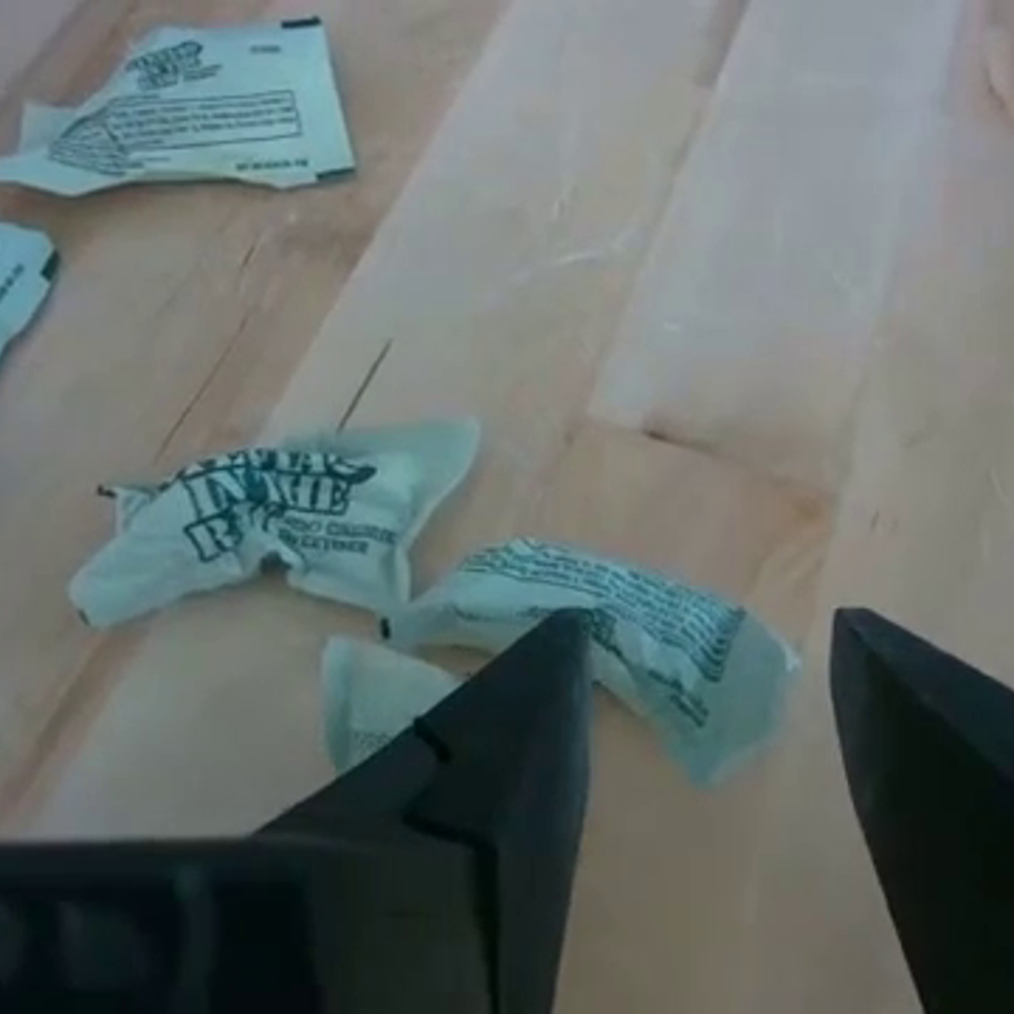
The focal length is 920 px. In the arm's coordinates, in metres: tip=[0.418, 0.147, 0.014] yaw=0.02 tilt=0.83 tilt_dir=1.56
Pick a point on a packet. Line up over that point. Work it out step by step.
Packet: pixel (316, 505)
Where the gripper would land: (724, 684)
Gap right in the picture: about -0.056 m
Gap up in the picture: about 0.025 m
Picture right, in the arm's axes = (cos(yaw), sin(yaw)) = (cos(0.02), sin(0.02)) = (1.000, 0.020)
Picture up, in the arm's axes = (-sin(yaw), cos(yaw)) = (-0.020, 1.000)
Move = gap right * picture right + gap up * picture up = -0.056 * (1.000, 0.020) + 0.025 * (-0.020, 1.000) = (-0.057, 0.024) m
Goal = tip + move = (0.418, 0.147) + (-0.057, 0.024) = (0.361, 0.171) m
Distance to move = sqrt((-0.057)^2 + 0.024^2) = 0.062 m
Already lined up (within 0.02 m)? 0.062 >= 0.02, so no
